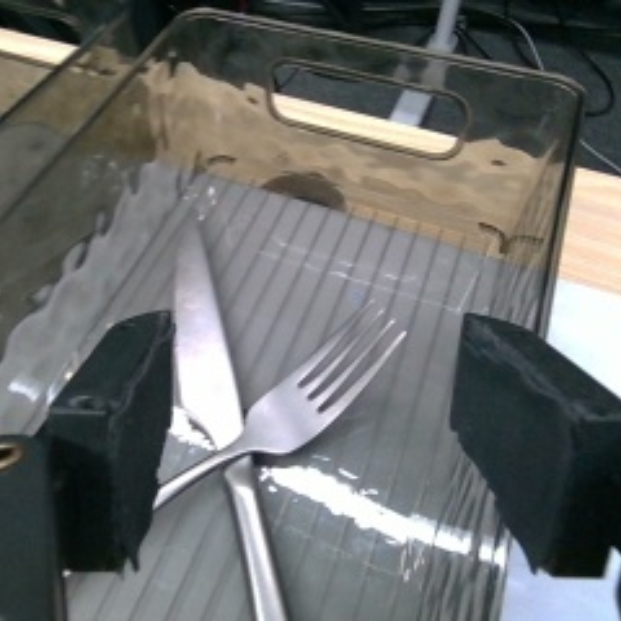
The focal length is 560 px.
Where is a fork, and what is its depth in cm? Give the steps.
Position in the image: (314, 394)
Edge pixels: (262, 400), (302, 444)
Span in pixels = √((302 − 262)² + (444 − 400)²) = 59 px
Actual span ≈ 2.1 cm
Distance from the camera = focal length × actual span ÷ span in pixels = 560 × 2.1 ÷ 59 = 19.9 cm
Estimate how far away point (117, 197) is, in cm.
22.2
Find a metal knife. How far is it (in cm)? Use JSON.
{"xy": [203, 358], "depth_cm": 21.5}
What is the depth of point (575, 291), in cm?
23.2
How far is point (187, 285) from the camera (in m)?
0.237
